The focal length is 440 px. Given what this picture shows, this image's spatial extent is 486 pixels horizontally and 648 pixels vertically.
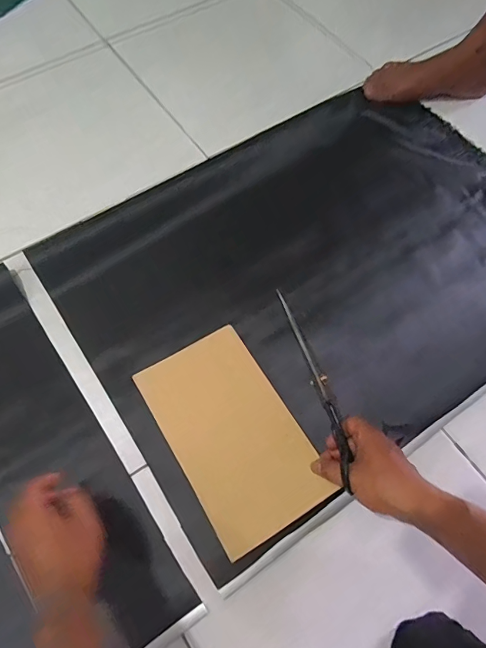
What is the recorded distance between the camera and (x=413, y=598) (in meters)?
0.47

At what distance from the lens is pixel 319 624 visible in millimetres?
472

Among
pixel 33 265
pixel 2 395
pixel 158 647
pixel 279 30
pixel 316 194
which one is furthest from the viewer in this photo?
pixel 279 30

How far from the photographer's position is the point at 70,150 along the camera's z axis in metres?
0.79

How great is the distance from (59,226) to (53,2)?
0.56 m

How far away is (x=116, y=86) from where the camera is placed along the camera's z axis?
2.814ft

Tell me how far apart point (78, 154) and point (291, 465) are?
0.65 m

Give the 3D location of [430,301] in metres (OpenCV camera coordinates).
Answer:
(0.287, -0.034, 0.676)

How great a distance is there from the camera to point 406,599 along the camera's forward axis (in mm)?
475

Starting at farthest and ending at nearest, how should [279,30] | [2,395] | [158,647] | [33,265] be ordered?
[279,30]
[33,265]
[2,395]
[158,647]

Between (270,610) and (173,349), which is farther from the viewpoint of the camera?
(173,349)

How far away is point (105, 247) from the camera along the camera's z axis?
0.69 meters

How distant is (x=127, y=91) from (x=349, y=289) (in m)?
0.58

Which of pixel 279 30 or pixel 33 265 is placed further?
pixel 279 30

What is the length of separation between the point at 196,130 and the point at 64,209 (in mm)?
277

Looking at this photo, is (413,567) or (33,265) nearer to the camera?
(413,567)

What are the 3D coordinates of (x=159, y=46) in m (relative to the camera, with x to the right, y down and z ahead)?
(-0.168, -0.555, 0.888)

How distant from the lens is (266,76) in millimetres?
842

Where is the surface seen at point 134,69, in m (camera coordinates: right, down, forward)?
(-0.213, -0.496, 0.864)

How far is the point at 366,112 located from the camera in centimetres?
80.4

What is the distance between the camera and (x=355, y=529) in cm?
49.7

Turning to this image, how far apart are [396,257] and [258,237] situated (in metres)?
0.23

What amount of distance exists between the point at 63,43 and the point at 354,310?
0.79 metres
